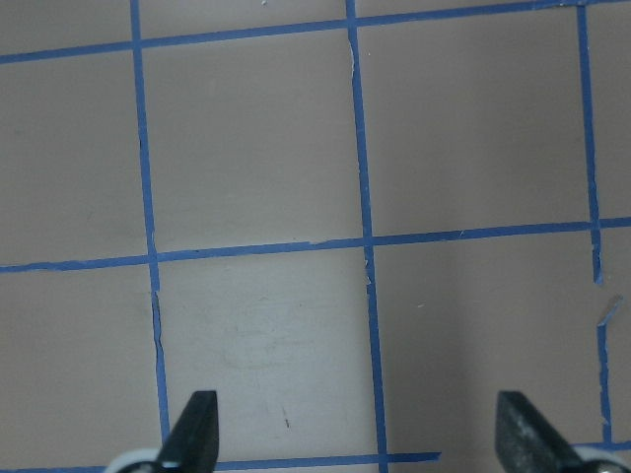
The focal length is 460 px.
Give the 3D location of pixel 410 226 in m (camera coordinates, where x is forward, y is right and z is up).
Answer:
(0.496, 0.100, 0.013)

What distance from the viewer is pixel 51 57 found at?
0.515 meters

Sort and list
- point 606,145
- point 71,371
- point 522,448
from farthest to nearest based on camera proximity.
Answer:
point 71,371 > point 606,145 > point 522,448

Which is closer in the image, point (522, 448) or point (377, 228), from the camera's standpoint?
point (522, 448)

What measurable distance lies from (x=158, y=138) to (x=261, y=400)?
314 mm

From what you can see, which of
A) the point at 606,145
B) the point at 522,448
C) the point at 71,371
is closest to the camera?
the point at 522,448

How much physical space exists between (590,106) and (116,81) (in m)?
0.515

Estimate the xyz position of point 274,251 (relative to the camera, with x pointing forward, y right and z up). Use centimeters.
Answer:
(50.4, -4.8, -1.5)

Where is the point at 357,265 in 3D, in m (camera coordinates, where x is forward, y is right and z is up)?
(0.499, 0.043, -0.030)

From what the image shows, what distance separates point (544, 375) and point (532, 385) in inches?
0.65

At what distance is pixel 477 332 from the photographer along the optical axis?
1.619 feet

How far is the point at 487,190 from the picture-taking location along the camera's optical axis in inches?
19.31

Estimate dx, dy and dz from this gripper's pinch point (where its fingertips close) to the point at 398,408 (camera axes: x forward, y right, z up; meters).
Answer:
(0.339, 0.076, -0.129)

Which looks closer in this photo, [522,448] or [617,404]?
[522,448]

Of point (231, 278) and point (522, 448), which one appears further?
point (231, 278)

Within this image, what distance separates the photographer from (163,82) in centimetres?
50.8

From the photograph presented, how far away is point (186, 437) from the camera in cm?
11.7

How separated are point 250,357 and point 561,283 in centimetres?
34.5

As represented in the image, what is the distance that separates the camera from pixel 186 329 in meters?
0.511

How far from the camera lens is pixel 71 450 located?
521 millimetres

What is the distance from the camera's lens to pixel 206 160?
50.7 centimetres

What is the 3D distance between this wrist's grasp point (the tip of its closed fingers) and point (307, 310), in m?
0.344

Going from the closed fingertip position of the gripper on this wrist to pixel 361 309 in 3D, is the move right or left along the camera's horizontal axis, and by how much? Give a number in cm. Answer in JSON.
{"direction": "right", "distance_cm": 3.5}

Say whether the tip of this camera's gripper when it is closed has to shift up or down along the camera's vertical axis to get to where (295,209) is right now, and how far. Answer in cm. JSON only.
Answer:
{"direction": "up", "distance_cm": 8.9}

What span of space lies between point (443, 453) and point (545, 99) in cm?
39.8

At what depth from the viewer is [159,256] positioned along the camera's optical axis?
51.2 cm

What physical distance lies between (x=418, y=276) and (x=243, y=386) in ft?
0.752
